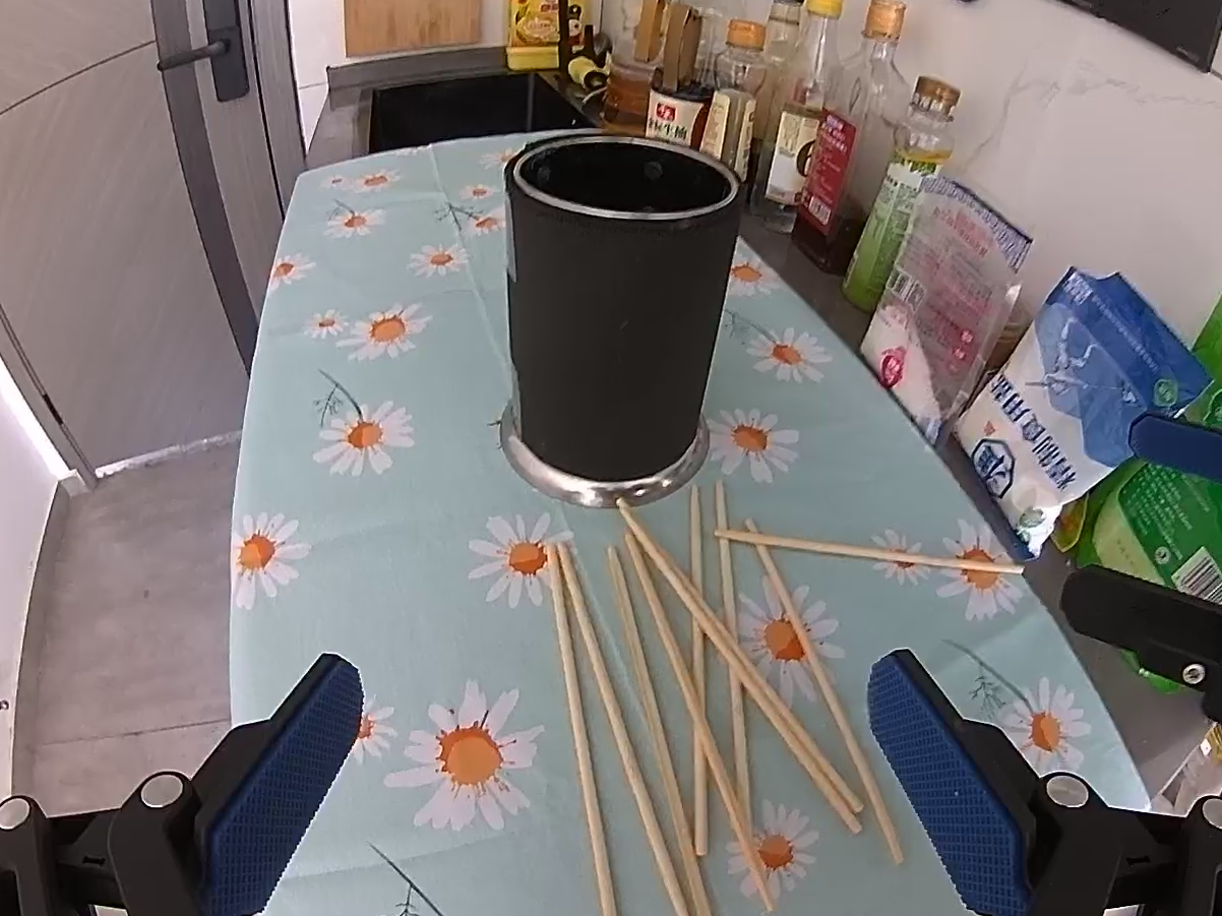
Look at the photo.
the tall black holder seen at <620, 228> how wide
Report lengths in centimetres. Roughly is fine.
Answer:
I'd say 10 cm.
